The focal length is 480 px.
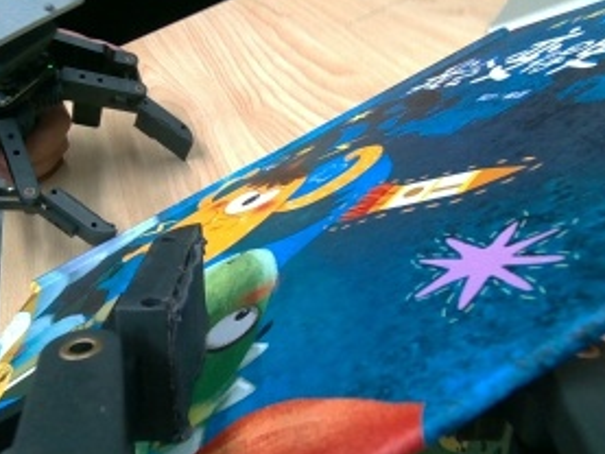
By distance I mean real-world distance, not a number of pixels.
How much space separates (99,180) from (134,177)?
28mm

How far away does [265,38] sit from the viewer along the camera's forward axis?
0.395 metres

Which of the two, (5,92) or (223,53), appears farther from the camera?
(223,53)

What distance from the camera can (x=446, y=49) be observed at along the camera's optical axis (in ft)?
1.066

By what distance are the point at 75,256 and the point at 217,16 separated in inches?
11.71

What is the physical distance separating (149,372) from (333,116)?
247 mm

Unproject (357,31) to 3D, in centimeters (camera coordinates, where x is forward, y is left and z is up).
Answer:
(37.1, -4.1, 15.1)

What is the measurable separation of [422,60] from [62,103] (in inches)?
9.25

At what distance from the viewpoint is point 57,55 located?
0.860 feet

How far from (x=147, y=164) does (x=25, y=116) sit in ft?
0.260

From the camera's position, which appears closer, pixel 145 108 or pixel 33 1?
pixel 33 1

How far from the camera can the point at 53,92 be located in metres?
0.257

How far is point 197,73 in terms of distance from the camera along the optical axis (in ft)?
1.244

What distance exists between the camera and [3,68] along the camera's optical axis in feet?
0.721

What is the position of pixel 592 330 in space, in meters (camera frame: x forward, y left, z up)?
(0.063, -0.037, -0.013)

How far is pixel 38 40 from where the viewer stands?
0.225m

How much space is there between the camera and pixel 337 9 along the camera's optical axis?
1.328 feet

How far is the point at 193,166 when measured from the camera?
29.3cm

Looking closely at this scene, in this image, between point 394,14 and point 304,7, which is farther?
point 304,7

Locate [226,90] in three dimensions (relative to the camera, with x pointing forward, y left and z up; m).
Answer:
(0.351, 0.058, 0.102)

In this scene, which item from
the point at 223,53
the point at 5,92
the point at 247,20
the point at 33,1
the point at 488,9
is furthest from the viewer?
the point at 247,20

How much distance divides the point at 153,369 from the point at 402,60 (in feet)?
0.991

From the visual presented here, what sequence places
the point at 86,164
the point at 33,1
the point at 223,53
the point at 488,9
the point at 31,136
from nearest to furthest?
the point at 33,1
the point at 31,136
the point at 86,164
the point at 488,9
the point at 223,53
